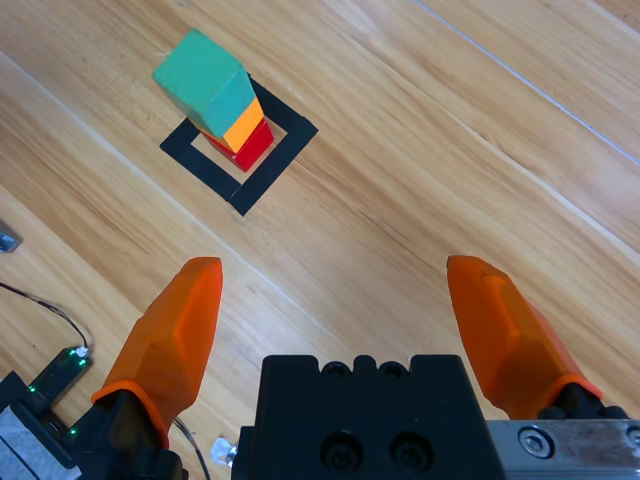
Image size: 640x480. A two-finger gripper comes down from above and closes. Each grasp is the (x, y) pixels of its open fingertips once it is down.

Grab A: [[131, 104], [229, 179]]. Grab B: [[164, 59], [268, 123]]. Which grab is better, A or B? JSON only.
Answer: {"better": "B", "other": "misses"}

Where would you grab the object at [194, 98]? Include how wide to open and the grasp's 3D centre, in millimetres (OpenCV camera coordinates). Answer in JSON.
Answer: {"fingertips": [[177, 143], [248, 51]], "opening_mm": 79, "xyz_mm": [-72, -102, 262]}

